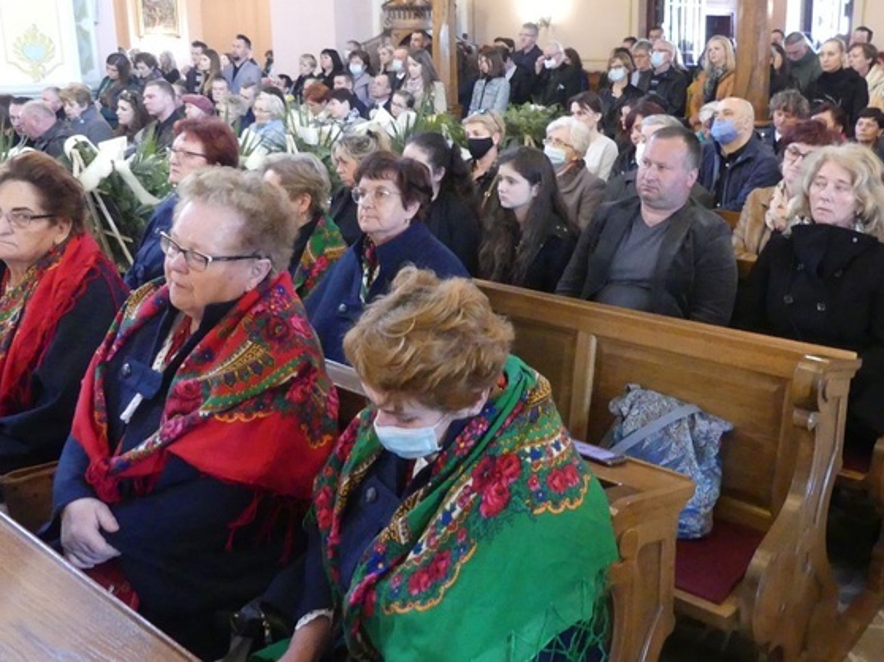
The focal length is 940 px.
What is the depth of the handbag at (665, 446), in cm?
213.1
